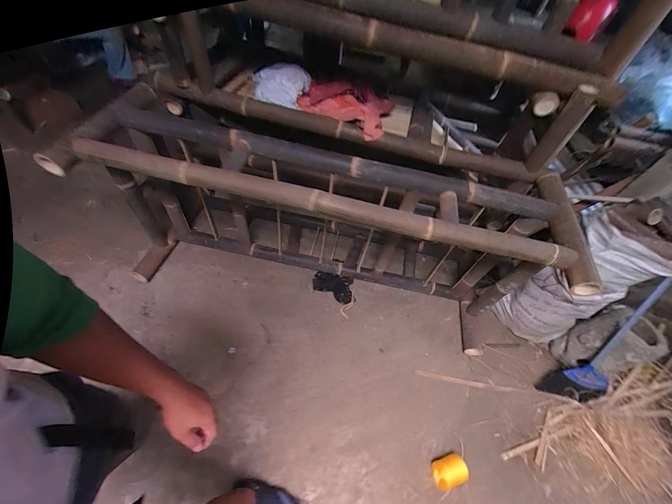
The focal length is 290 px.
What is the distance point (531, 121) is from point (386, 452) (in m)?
1.427

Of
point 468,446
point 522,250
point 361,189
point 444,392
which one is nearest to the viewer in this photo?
point 522,250

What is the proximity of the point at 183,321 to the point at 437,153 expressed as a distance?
4.479 feet

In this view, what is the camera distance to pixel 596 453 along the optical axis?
121.5 cm

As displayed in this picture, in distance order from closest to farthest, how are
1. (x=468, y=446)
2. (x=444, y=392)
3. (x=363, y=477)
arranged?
(x=363, y=477), (x=468, y=446), (x=444, y=392)

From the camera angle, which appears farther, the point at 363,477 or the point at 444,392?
the point at 444,392

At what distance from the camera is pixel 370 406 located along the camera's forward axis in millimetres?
1253

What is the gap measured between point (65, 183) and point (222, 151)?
1.101 metres

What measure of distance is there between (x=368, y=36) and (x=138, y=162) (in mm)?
949

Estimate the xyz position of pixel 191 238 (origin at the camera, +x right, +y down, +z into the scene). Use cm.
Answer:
(-76.0, -7.0, 152.0)

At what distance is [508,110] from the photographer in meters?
1.596

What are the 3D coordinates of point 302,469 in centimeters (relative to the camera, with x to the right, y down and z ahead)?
(-12.5, 80.9, 107.8)

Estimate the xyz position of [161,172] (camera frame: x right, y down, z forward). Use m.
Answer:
(-0.520, -0.237, 0.862)

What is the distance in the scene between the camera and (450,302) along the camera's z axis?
157.1 centimetres

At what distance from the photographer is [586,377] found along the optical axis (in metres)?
1.316

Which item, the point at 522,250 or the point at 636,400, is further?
the point at 636,400

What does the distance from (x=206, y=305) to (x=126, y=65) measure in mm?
1511

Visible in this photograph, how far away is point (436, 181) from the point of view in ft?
3.443

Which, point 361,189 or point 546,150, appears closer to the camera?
point 546,150

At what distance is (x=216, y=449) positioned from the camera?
42.46 inches

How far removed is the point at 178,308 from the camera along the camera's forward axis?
1359 mm

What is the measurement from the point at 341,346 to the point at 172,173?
0.994m

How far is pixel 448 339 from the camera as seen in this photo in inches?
57.73
